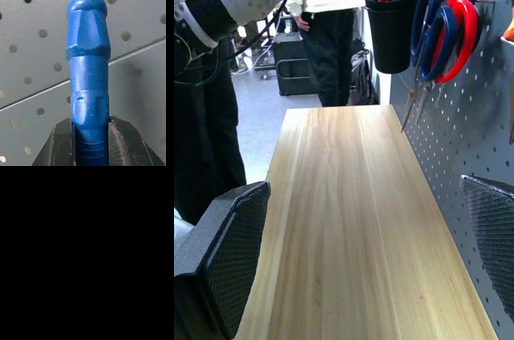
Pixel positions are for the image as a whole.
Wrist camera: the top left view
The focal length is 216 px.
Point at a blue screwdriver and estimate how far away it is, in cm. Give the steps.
Position in the image: (88, 83)
Endpoints: (71, 112), (109, 112)
Size in pixels = 109 - 71 = 38 px
Physical size ≈ 1.6 cm
Depth = focal length · physical size / size in pixels = 216 · 1.6 / 38 = 9.1 cm
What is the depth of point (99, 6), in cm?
9.5
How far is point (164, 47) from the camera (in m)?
0.145
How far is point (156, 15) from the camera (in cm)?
14.2
